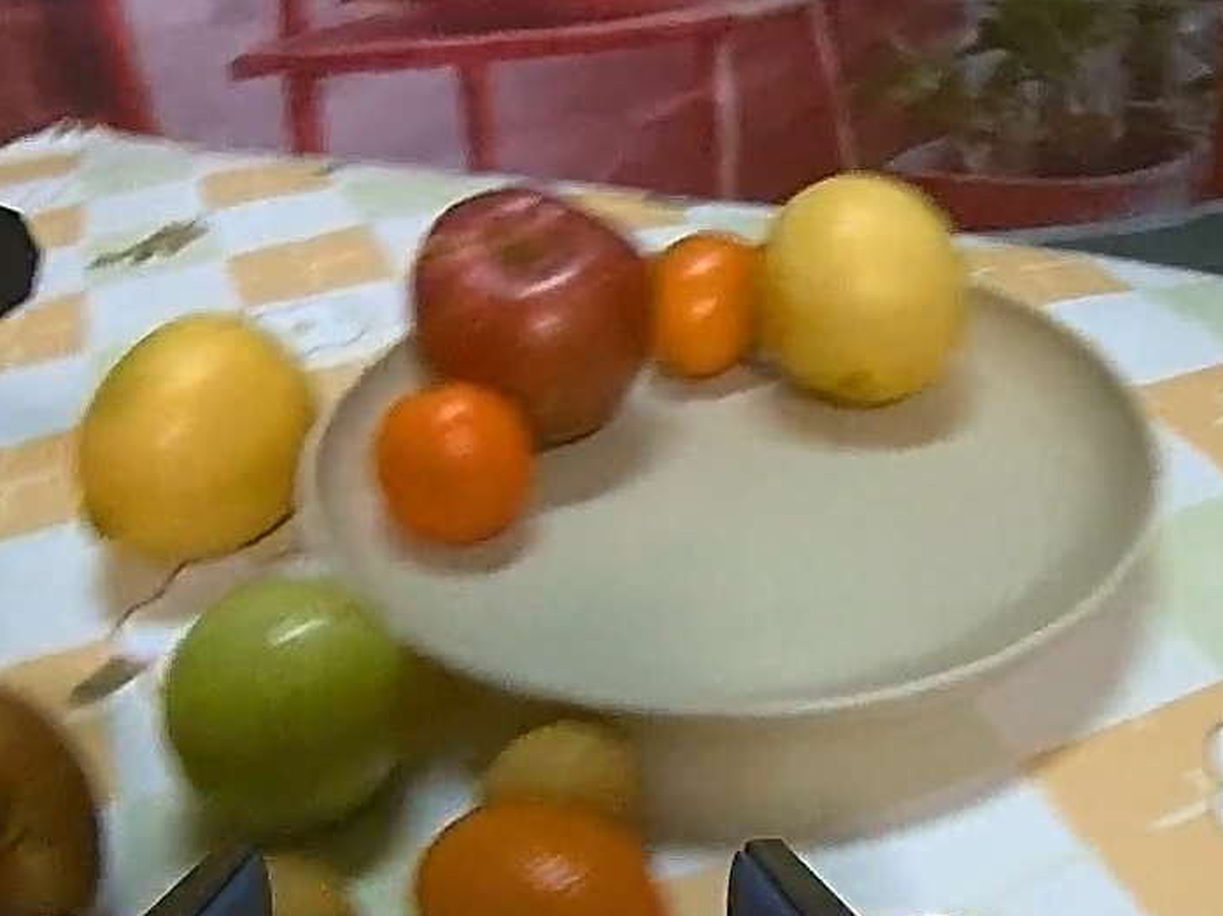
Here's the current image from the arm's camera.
Which way must the green fruit at pixel (279, 694) move to reach the orange at pixel (542, 899), left or right? Right.
Tell me whether the green fruit at pixel (279, 694) is left or right of the beige plate at pixel (747, 550) in the image. Left.
Keeping the apple at pixel (533, 298) where it is, which way must the beige plate at pixel (747, 550) be moved to reach it, right or left? Left.
Does the apple at pixel (533, 298) have a width larger than 4.1 inches? True or false? False.
If someone dragged the beige plate at pixel (747, 550) to the orange at pixel (542, 899), would that drag bring the object closer to the camera or farther from it? Closer.
